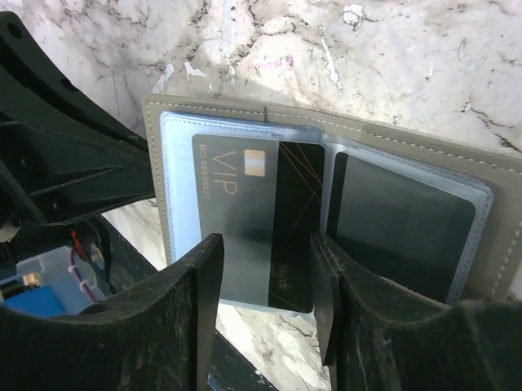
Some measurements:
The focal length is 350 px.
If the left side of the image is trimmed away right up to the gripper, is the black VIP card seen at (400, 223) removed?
No.
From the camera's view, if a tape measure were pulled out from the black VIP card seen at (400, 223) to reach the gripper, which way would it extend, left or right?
Left.
